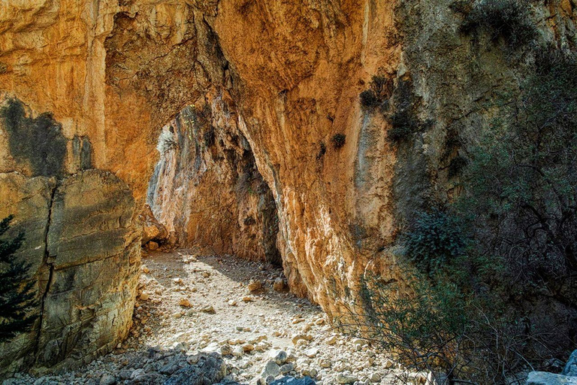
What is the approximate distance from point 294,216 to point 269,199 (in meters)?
6.51

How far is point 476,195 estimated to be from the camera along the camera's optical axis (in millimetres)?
6688

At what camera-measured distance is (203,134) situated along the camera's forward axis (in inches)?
777

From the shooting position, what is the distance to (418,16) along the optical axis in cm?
755

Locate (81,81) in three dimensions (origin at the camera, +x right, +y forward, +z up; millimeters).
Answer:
(-5299, 9008, 2837)

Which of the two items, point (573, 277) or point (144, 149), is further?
point (144, 149)

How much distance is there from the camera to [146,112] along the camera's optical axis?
10.4 m

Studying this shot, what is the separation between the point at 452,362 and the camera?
5.54 metres

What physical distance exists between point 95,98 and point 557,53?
10712 millimetres

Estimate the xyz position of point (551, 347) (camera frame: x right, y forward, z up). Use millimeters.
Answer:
(4242, 5668, -2487)

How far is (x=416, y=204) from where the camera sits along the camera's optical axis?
7.41 m

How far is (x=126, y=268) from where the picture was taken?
10117 mm

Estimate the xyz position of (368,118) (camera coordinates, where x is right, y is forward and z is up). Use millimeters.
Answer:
(1841, 8094, 1702)

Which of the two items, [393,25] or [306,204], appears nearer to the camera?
[393,25]

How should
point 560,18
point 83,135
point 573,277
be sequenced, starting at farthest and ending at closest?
point 83,135, point 560,18, point 573,277

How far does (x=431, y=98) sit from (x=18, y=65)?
9505mm

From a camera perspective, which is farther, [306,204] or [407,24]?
[306,204]

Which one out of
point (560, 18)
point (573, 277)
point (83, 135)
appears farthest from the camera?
point (83, 135)

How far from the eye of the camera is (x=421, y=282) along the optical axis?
662cm

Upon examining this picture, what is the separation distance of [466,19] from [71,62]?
930 centimetres

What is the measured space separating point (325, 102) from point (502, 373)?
695 centimetres

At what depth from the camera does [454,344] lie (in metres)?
5.86

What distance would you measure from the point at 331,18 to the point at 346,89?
1.77 m
